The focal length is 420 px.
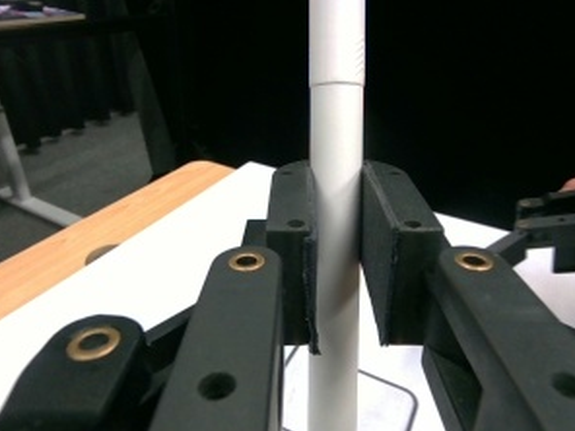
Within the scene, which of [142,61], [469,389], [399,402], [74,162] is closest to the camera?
[469,389]

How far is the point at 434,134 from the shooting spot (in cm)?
68.7

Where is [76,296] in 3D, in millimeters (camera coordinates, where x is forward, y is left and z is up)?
(367, 180, -69)

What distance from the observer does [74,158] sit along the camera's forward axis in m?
2.017

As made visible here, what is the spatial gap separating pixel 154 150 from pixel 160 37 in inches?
14.04

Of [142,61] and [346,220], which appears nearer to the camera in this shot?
[346,220]

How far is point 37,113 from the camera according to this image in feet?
6.638

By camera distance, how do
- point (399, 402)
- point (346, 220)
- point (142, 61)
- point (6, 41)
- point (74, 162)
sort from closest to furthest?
1. point (346, 220)
2. point (399, 402)
3. point (6, 41)
4. point (142, 61)
5. point (74, 162)

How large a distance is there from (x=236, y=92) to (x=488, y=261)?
0.885 m

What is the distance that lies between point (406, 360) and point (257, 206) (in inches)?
9.97

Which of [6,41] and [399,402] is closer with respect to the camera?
[399,402]

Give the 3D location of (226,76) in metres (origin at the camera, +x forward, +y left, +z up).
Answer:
(0.909, 0.130, 0.298)

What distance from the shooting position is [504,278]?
0.224 ft

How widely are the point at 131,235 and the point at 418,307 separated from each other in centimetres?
43.3

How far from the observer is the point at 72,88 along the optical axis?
6.996 ft

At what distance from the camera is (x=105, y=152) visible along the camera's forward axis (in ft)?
6.839

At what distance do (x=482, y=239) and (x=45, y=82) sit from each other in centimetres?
216.0

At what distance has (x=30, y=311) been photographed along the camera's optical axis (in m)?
0.351

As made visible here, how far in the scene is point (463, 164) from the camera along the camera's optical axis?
674 mm

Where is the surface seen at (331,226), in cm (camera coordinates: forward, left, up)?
(10.8, -1.1, -0.3)

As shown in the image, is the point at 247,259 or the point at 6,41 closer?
the point at 247,259

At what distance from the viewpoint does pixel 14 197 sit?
5.270ft

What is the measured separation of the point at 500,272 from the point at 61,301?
1.226 feet
